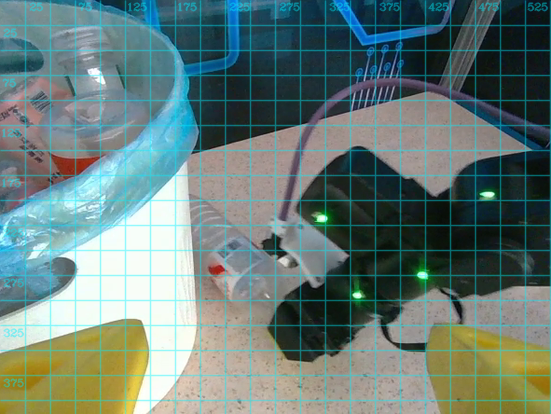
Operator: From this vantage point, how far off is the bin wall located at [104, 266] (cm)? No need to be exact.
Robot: 20
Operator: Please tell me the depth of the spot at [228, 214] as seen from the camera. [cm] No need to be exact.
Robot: 54
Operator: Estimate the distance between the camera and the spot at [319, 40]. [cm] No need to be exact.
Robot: 62
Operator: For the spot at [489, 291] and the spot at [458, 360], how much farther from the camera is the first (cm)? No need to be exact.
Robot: 14
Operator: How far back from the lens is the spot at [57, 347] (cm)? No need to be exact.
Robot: 7
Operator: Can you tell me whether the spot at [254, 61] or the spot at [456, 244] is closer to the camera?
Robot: spot at [456, 244]
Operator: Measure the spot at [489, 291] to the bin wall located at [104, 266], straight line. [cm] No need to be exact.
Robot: 23
